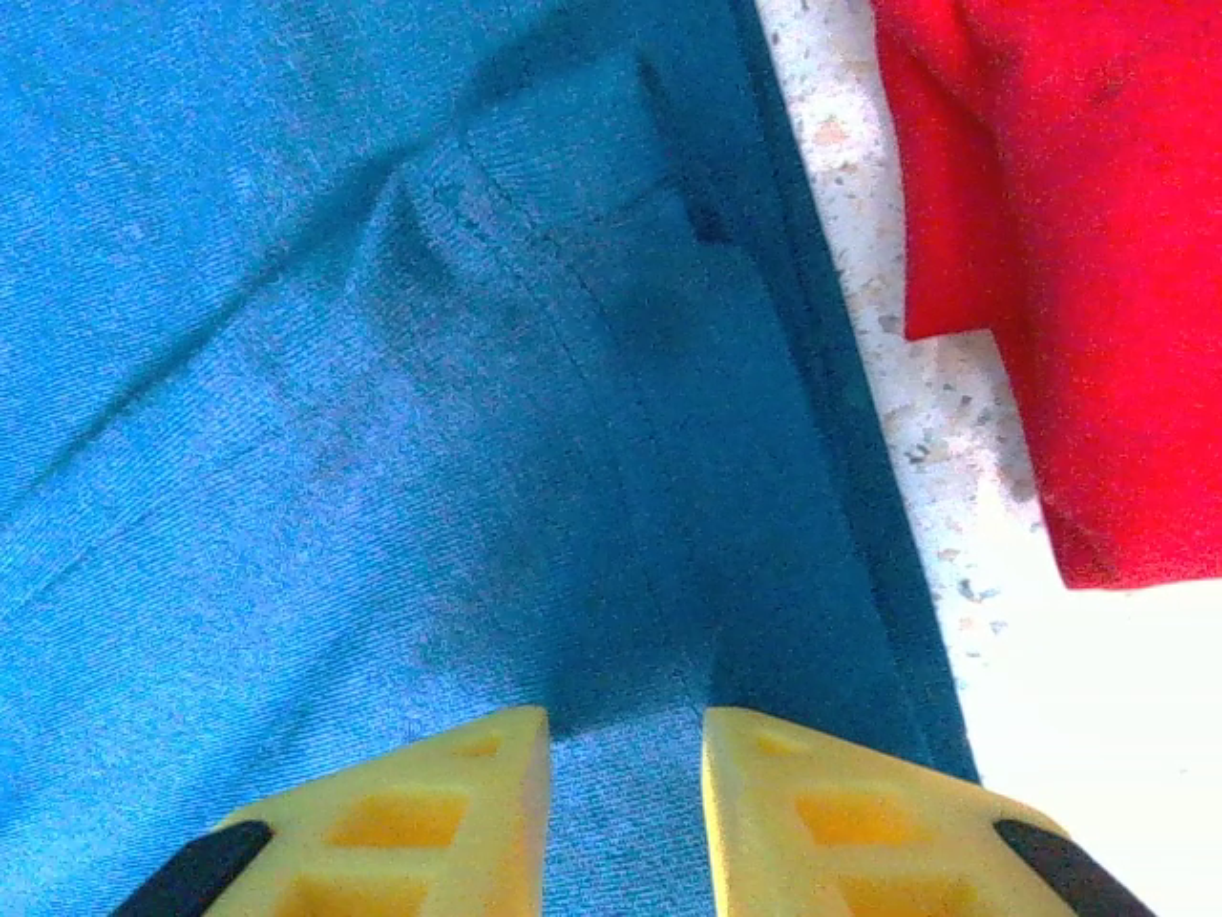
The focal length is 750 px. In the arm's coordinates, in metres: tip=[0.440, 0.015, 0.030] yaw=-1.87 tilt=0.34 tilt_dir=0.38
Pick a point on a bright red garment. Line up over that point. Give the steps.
Bright red garment: pixel (1068, 287)
Where the gripper would land: (645, 691)
Offset right in the image: about 0.043 m
Offset up in the image: about 0.055 m
Image right, in the arm's axes = (cos(yaw), sin(yaw)) = (cos(-1.87), sin(-1.87)) = (-0.295, -0.956)
Image up, in the arm's axes = (-sin(yaw), cos(yaw)) = (0.956, -0.295)
Move = offset right * image right + offset up * image up = 0.043 * (-0.295, -0.956) + 0.055 * (0.956, -0.295) = (0.040, -0.057) m
Goal = tip + move = (0.440, 0.015) + (0.040, -0.057) = (0.480, -0.042) m
Length of the move = sqrt(0.040^2 + (-0.057)^2) = 0.070 m
Lined up before the move (within 0.02 m)? 0.070 >= 0.02, so no
